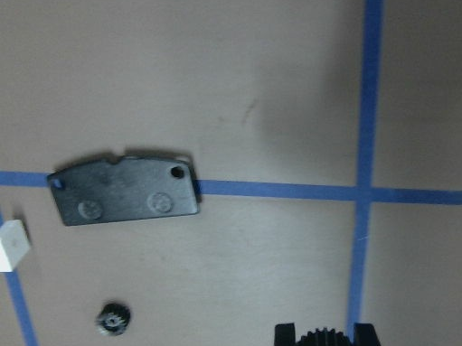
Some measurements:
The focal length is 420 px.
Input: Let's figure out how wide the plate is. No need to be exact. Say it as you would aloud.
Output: thirty-nine millimetres
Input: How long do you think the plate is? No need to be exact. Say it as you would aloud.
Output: eighty-eight millimetres
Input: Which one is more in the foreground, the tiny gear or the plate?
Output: the plate
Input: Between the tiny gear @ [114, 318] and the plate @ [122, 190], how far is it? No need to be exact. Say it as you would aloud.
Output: one hundred one millimetres
